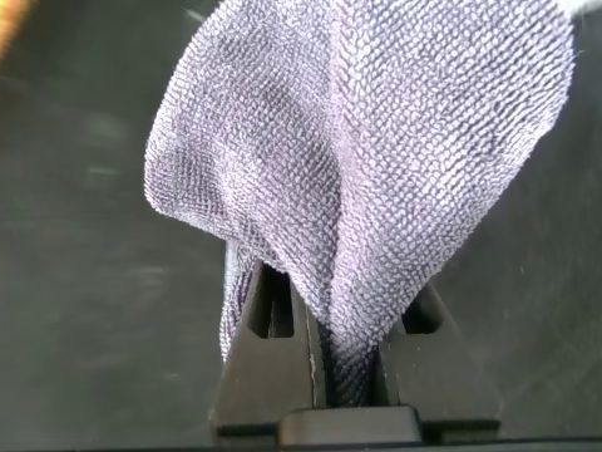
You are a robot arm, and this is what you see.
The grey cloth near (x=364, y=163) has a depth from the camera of 3.0 inches.
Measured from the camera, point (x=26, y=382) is 8.0 inches away.
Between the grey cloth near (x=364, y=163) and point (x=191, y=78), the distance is 1.9 inches.
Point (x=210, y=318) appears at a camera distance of 7.7 inches.
